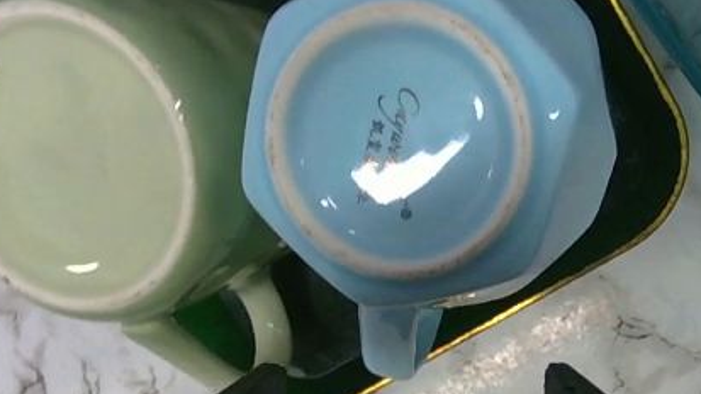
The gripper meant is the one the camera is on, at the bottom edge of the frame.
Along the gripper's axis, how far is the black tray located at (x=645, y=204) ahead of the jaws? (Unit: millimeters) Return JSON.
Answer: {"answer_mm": 72}
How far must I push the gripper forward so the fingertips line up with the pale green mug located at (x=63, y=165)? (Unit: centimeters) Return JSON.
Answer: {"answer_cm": 4}
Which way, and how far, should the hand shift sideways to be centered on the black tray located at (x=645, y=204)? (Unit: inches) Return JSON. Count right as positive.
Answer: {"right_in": 3}
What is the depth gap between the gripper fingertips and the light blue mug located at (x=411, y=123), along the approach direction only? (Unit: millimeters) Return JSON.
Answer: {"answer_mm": 16}
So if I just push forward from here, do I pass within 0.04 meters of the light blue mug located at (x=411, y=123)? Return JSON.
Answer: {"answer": false}
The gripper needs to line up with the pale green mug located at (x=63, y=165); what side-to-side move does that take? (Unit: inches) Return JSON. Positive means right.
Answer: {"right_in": -3}
